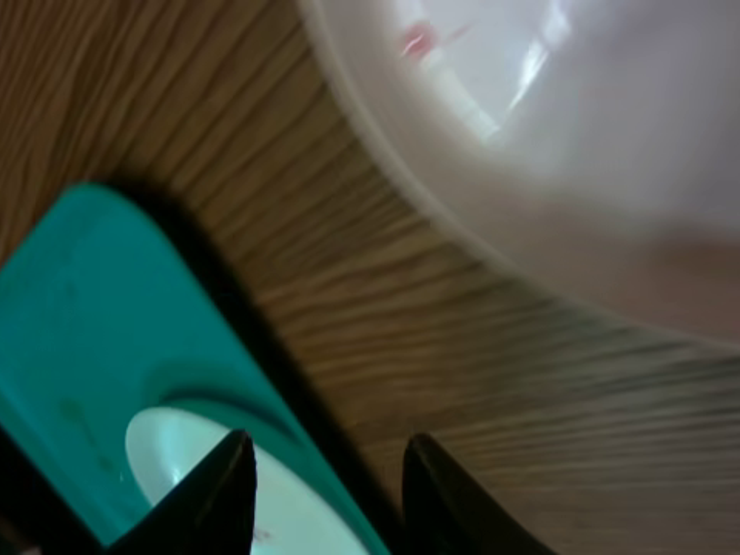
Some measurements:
### Range to the tray at (54,355)? Reply in plain English.
It's about 346 millimetres away.

### Of point (410,252) and point (110,94), which has the smaller depth? Reply in plain English.
Closer: point (410,252)

### Which one is farther, camera-wise: point (181,63) or point (174,284)? Reply in plain English.
Point (174,284), I'd say.

### How far does the camera sit from point (549,310)? Reply in plain English.
About 155 millimetres.

